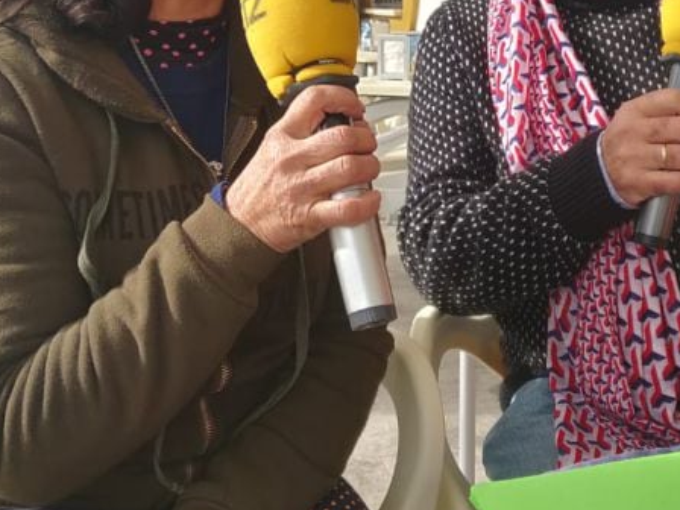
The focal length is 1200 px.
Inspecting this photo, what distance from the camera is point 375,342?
1508 mm

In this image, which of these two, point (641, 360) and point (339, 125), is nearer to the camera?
point (339, 125)

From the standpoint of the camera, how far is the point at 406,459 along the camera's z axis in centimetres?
150

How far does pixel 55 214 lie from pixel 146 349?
0.21 meters

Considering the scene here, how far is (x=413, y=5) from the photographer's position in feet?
28.9

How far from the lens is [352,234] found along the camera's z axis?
103 cm

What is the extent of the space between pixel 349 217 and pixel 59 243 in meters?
0.38

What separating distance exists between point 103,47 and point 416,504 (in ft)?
2.14

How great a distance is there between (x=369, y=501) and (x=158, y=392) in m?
1.75

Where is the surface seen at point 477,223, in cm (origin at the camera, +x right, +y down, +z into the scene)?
(18, -4, 159)

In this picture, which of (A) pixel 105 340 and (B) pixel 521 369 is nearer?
(A) pixel 105 340

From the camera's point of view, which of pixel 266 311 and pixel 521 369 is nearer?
pixel 266 311

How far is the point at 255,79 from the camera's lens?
1467mm

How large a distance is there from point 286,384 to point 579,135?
0.57 metres

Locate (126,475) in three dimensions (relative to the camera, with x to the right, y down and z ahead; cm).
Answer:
(-23, 24, 136)

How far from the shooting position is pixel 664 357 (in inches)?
62.1

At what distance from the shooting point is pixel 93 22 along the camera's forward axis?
1.35 m

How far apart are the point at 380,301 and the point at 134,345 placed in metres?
0.29

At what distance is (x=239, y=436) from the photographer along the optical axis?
1.41 metres

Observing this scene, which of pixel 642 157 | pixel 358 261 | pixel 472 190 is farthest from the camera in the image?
pixel 472 190

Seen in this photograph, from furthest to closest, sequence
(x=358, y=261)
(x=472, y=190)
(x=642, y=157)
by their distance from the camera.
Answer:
(x=472, y=190) > (x=642, y=157) > (x=358, y=261)

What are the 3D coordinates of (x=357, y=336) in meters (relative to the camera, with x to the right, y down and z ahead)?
(0.02, 0.10, 1.51)

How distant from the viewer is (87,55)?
1331mm
